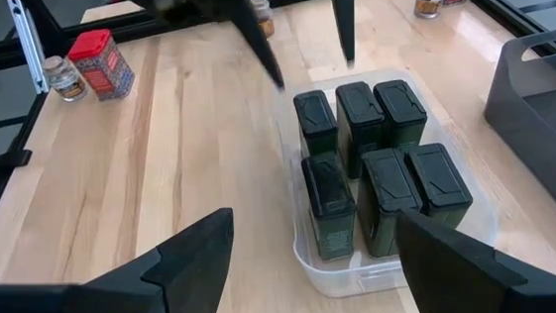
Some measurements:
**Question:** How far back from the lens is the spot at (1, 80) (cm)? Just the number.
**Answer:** 232.8

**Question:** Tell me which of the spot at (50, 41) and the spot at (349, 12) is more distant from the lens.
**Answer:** spot at (50, 41)

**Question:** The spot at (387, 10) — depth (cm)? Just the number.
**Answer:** 54.9

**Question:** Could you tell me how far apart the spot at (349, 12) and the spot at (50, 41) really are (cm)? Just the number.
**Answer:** 61.2

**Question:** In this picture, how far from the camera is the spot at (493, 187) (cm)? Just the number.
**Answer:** 31.2

